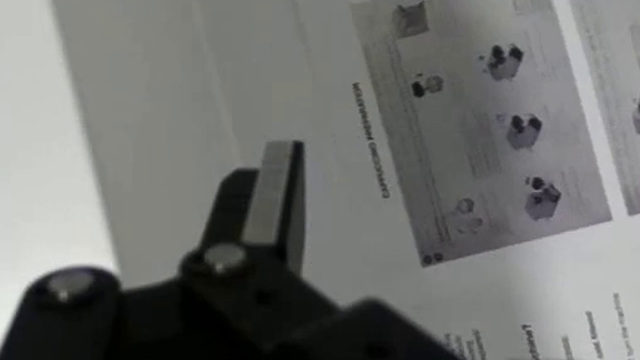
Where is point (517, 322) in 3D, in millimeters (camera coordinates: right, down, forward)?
(124, 88, 546)

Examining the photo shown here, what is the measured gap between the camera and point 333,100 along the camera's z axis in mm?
538

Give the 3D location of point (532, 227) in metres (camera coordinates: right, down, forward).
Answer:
(0.133, 0.029, 0.539)

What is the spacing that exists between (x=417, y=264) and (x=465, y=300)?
0.125 ft

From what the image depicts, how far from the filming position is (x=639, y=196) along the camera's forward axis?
1.751 ft

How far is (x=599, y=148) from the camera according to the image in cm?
53.2

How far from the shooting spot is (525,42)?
0.53m

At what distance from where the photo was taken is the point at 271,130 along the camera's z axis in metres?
0.54

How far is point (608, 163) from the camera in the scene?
533 millimetres

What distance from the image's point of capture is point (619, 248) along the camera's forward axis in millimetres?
538

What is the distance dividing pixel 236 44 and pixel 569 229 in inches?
9.46

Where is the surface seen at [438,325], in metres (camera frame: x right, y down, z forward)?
(0.075, 0.091, 0.550)

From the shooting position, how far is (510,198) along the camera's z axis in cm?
53.8

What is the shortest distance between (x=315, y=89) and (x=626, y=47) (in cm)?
19.7

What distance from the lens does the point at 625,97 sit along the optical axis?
0.53 meters
